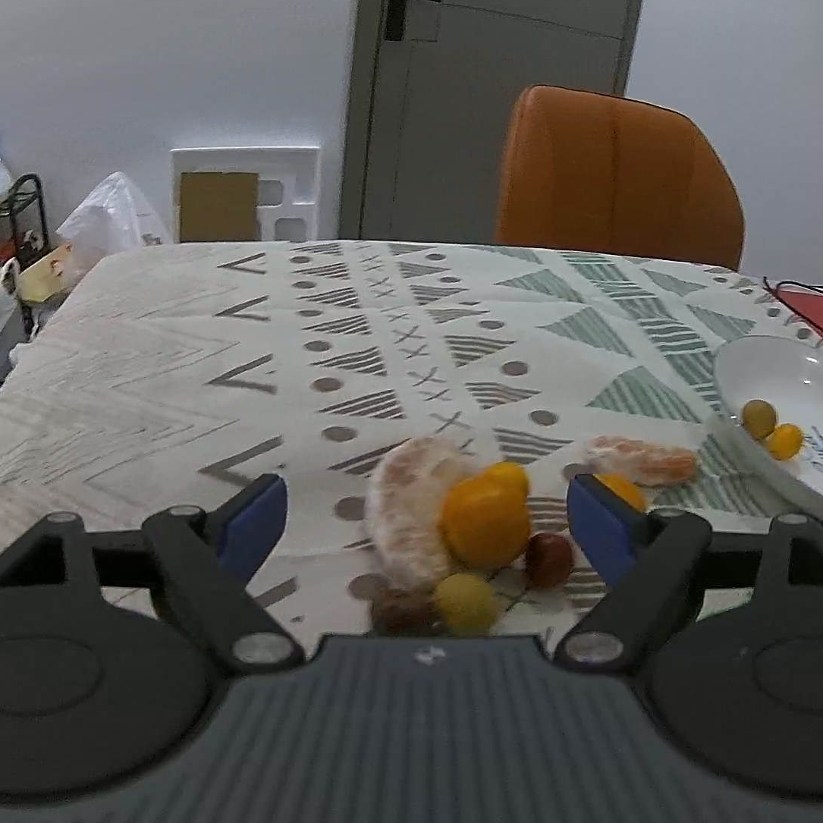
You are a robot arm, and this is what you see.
Width of the small orange fruit seen at [483, 515] please. Use cm. No need to be exact. Just the number. 4
distance camera the small brown shrivelled fruit seen at [551, 557]
Use cm. No need to be exact. Just the number. 23
